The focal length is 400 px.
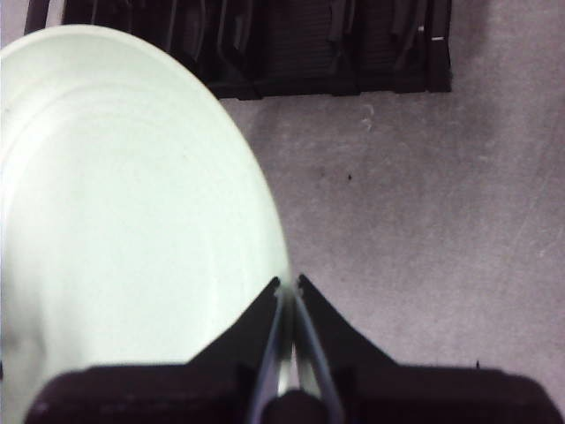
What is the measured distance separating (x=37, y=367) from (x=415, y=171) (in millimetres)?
272

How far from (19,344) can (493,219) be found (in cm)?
29.8

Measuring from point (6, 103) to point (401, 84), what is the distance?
0.258m

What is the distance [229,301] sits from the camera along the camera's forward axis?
15.6cm

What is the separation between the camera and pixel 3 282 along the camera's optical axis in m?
0.192

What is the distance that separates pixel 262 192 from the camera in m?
0.147

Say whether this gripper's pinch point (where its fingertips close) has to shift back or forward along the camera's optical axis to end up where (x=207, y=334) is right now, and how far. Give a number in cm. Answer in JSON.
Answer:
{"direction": "forward", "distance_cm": 2.7}

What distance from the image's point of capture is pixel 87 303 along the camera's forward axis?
181mm

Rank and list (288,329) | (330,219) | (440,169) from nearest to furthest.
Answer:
1. (288,329)
2. (440,169)
3. (330,219)

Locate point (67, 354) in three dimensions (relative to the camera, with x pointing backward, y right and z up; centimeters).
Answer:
(-18.4, -10.2, -6.6)

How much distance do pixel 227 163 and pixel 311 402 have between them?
100 millimetres

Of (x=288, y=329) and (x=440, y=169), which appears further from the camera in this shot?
(x=440, y=169)

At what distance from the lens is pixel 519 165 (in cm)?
28.5

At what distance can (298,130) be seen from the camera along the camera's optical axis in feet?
1.174

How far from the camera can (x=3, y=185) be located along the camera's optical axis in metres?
0.190

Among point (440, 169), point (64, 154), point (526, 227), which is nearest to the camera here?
point (64, 154)

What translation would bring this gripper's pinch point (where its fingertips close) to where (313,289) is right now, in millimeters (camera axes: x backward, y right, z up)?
(15, 7, 2)

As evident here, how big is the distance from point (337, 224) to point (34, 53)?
23.6cm

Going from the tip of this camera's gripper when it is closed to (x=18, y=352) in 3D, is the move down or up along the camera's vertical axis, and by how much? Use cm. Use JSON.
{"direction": "down", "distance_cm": 4.1}

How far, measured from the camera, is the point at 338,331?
0.306ft

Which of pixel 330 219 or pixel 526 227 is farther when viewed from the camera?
pixel 330 219

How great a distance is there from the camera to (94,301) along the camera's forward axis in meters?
0.180

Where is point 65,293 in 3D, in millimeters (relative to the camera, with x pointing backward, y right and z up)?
(-185, -103, -38)

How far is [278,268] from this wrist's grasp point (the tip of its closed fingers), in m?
0.012

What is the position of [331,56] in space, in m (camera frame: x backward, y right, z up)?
(-0.339, 0.035, 0.132)

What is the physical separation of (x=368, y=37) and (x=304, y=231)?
0.171 meters

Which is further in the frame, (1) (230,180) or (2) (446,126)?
(2) (446,126)
